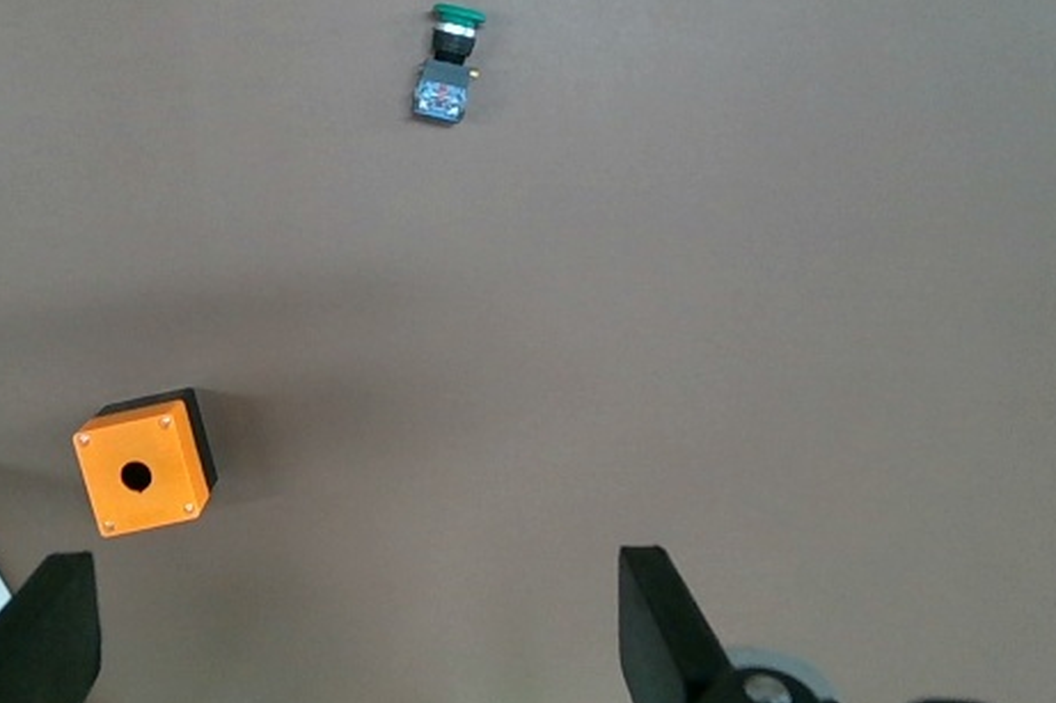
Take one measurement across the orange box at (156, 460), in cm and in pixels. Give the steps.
True size: about 8.7 cm
Endpoints: (83, 479), (207, 448)
Apparent size = sqrt((207 - 83)^2 + (479 - 448)^2) = 128 px
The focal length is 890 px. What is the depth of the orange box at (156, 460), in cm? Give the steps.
Distance from the camera = focal length * true size / apparent size = 890 * 8.7 / 128 = 60.5 cm
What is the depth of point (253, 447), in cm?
67.7
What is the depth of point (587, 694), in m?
0.707
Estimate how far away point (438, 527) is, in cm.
68.7
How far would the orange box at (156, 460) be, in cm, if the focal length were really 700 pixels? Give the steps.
Distance from the camera = focal length * true size / apparent size = 700 * 8.7 / 128 = 47.6 cm
